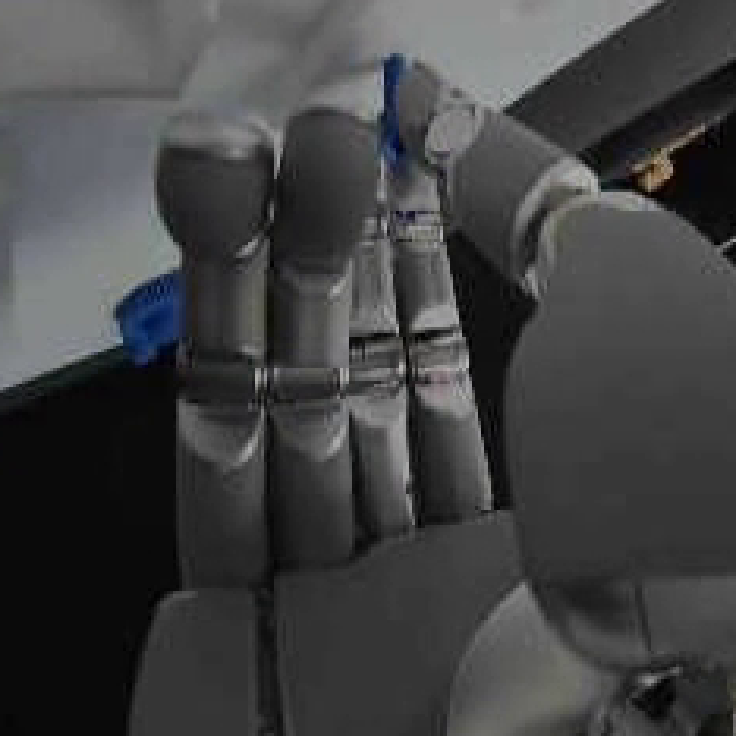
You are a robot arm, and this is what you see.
(1) From this vantage point, how far off is point column 580, row 58? (in centimeters) Return JSON.
Solution: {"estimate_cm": 19.8}
(2) How far into the scene is point column 130, row 209, counting from the camera? (in centimeters) Return JSON.
Solution: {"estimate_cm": 14.0}
(3) Give me the range from the camera to point column 256, row 48. (in centimeters) Return JSON.
Solution: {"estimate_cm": 9.7}
(4) How far does point column 570, row 14 lie from the point of view of this shot? (in centimeters) Return JSON.
Solution: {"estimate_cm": 13.4}
(5) Which is nearer to us in this shot, point column 388, row 51 or point column 599, row 36? Return JSON.
Solution: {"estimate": "point column 388, row 51"}
(6) Depth estimate for point column 401, row 26, please. (in centimeters) Return JSON.
Solution: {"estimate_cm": 10.8}
